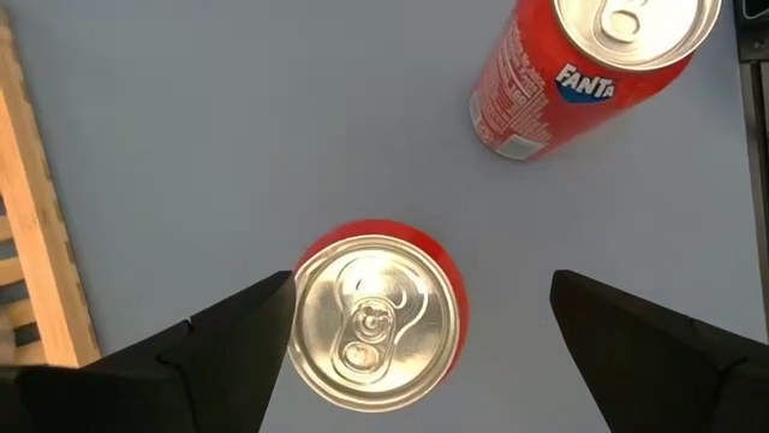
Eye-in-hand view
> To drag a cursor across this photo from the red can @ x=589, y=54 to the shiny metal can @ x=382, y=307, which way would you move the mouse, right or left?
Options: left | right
left
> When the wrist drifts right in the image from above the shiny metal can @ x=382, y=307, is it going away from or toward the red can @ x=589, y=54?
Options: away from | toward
toward
